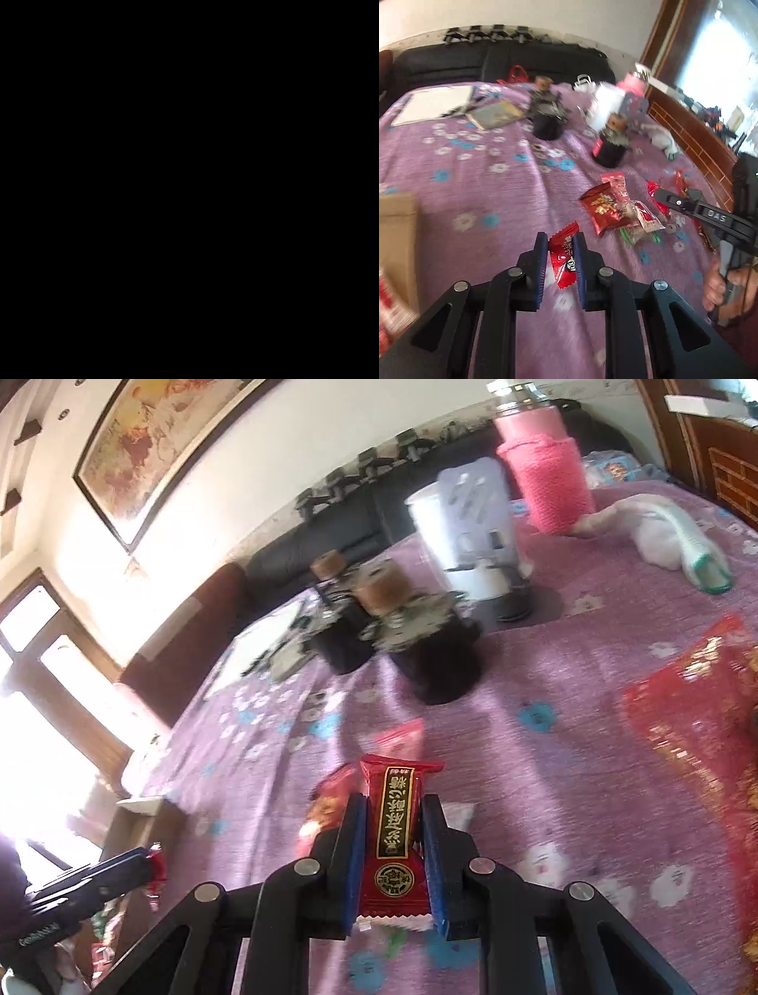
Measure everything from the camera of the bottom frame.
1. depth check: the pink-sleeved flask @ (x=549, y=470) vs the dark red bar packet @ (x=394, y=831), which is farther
Farther: the pink-sleeved flask
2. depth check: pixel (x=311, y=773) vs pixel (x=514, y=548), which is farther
Farther: pixel (x=311, y=773)
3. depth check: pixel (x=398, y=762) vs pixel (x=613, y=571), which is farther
Farther: pixel (x=613, y=571)
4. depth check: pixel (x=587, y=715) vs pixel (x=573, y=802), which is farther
Farther: pixel (x=587, y=715)
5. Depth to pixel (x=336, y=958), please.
5.0 inches from the camera.
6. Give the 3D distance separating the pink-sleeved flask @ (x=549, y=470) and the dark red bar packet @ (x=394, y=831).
My estimate is 13.2 inches.
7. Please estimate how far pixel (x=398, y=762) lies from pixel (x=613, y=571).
About 9.0 inches.
